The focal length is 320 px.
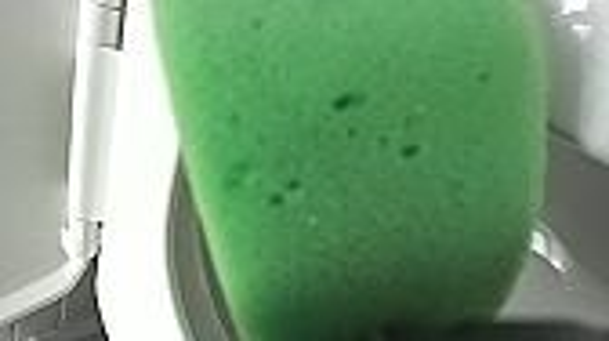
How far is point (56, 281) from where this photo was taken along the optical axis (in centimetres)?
25.4

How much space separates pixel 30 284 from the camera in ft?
0.82

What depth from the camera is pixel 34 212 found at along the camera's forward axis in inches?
9.43
